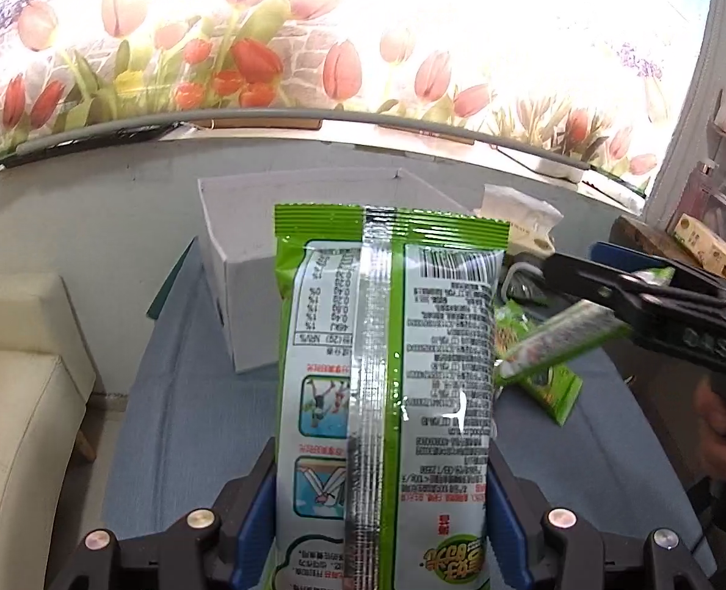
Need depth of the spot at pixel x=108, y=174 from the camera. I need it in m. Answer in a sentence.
Measured from the camera, the spot at pixel x=108, y=174 is 0.540 m away.
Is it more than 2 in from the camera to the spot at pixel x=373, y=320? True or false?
True.
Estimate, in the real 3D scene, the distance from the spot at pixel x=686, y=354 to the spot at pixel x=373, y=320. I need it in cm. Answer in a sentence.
The actual distance between the spot at pixel x=686, y=354 and the spot at pixel x=373, y=320 is close to 12.8 cm.
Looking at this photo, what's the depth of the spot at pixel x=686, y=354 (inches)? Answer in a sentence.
From the lens, the spot at pixel x=686, y=354 is about 4.3 in away.
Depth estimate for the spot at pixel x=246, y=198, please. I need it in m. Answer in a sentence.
In camera coordinates, the spot at pixel x=246, y=198 has a depth of 0.444 m.
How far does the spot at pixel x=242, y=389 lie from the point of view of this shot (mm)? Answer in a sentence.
The z-distance from the camera to the spot at pixel x=242, y=389 is 315 mm.
